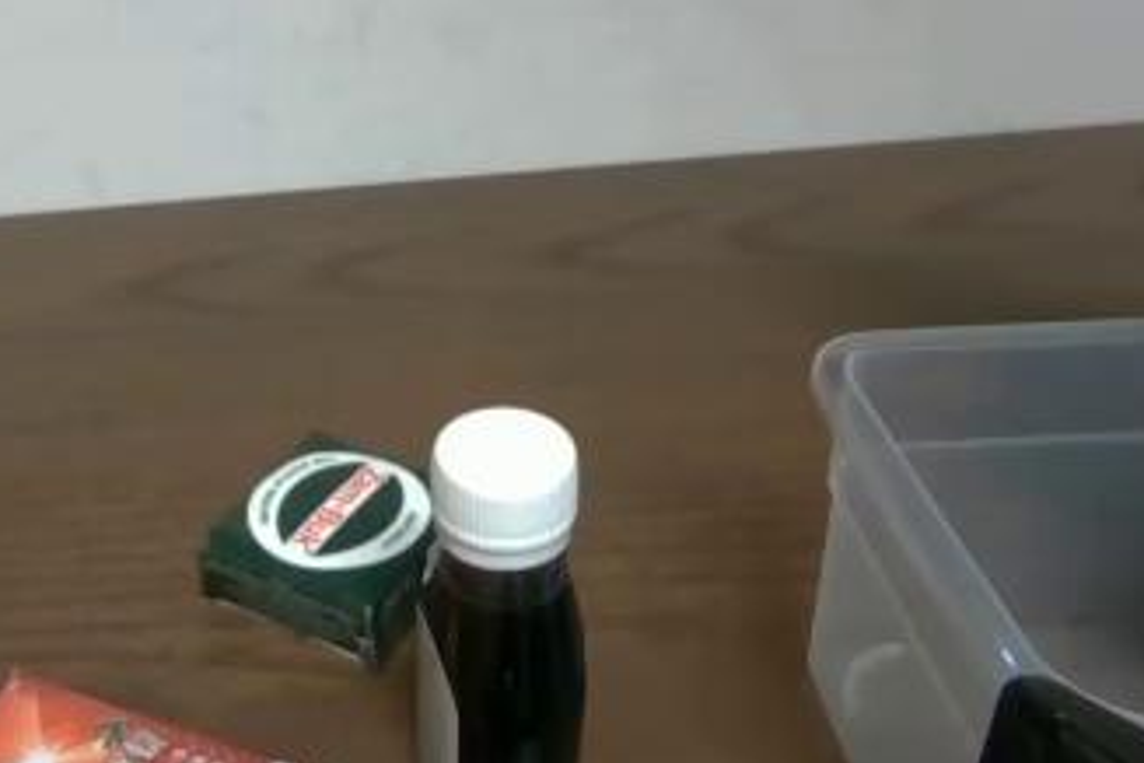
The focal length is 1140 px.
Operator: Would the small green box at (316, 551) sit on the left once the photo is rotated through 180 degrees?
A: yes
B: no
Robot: B
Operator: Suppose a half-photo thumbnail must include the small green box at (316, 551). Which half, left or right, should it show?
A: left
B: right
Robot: A
